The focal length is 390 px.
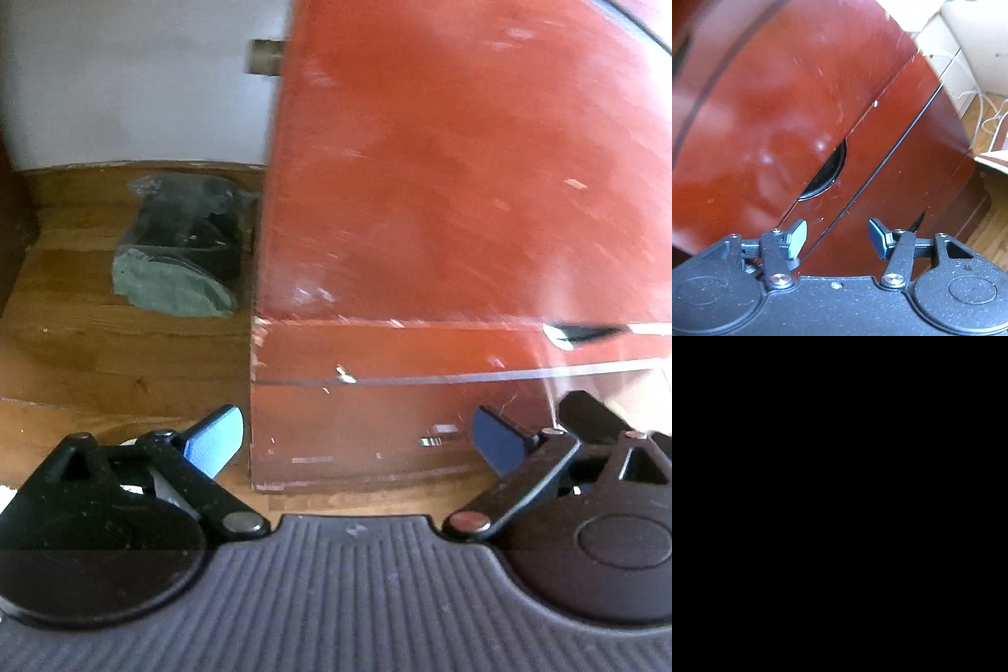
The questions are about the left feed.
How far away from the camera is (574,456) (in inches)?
3.13

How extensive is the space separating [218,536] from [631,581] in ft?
0.234

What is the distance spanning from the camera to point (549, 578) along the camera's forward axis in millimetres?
44

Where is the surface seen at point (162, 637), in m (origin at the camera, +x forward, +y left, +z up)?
(0.036, 0.024, -0.040)

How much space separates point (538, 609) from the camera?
3.9 centimetres

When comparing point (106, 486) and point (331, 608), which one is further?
point (106, 486)

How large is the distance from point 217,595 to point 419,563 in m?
0.031

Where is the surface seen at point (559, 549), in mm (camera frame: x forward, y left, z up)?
(49, -36, -36)

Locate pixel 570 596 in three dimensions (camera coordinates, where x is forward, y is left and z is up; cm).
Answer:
(3.9, -3.4, -3.9)

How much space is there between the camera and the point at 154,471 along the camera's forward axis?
80 mm

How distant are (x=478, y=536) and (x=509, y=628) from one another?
0.071 feet

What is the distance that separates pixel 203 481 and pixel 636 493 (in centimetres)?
9.2

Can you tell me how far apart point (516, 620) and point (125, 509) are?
0.068 metres

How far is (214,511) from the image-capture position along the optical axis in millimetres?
67

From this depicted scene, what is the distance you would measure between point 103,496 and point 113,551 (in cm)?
1.6

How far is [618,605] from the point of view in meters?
0.034

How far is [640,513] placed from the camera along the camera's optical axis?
0.050m

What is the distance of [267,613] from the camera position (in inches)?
1.68

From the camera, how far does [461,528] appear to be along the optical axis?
6.0 centimetres

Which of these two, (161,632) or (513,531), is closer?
(161,632)
